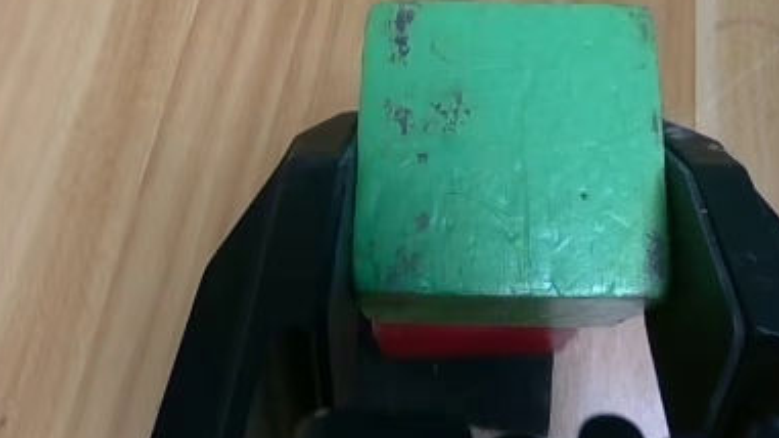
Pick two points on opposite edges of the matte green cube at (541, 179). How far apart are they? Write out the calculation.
Physical size ≈ 3.8 cm
Opposite edges: (356, 179), (665, 179)
Size in pixels = 665 - 356 = 309 px
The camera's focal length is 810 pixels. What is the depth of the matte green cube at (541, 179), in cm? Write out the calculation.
Distance = focal length × physical size / size in pixels = 810 × 3.8 / 309 = 10.0 cm
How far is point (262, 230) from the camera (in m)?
0.091
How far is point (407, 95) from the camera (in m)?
0.104
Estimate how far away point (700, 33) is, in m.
0.226
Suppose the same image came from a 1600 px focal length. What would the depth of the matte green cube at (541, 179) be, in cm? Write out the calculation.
Distance = focal length × physical size / size in pixels = 1600 × 3.8 / 309 = 19.7 cm
